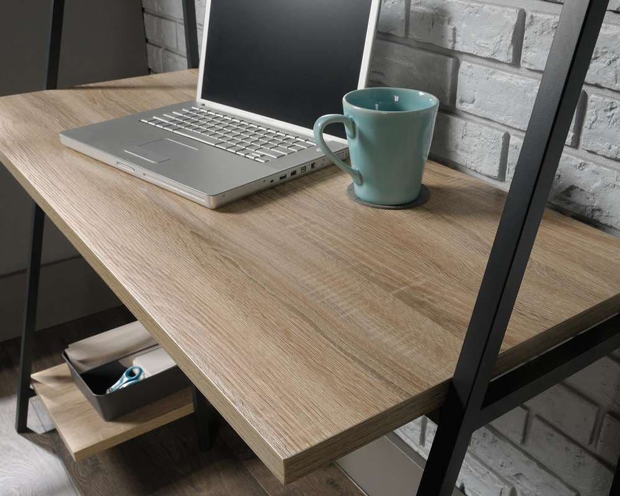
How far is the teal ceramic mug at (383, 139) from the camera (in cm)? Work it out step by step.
Edge pixels: (313, 135), (433, 135)
Physical size across the line of sight ≈ 12.9 cm
Size in pixels = 433 − 313 = 120 px
Focal length ≈ 620 px
Distance = focal length × physical size / size in pixels = 620 × 12.9 / 120 = 66.7 cm
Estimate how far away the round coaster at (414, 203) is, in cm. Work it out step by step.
Edge pixels: (347, 195), (430, 196)
Physical size across the line of sight ≈ 9.4 cm
Size in pixels = √((430 − 347)² + (196 − 195)²) = 83 px
Distance = focal length × physical size / size in pixels = 620 × 9.4 / 83 = 70.2 cm
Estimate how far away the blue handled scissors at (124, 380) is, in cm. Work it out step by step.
Edge pixels: (106, 390), (143, 371)
Physical size across the line of sight ≈ 8.6 cm
Size in pixels = √((143 − 106)² + (390 − 371)²) = 42 px
Distance = focal length × physical size / size in pixels = 620 × 8.6 / 42 = 127.0 cm
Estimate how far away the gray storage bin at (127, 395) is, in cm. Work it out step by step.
Edge pixels: (72, 376), (190, 383)
Physical size across the line of sight ≈ 24.2 cm
Size in pixels = √((190 − 72)² + (383 − 376)²) = 118 px
Distance = focal length × physical size / size in pixels = 620 × 24.2 / 118 = 127.2 cm
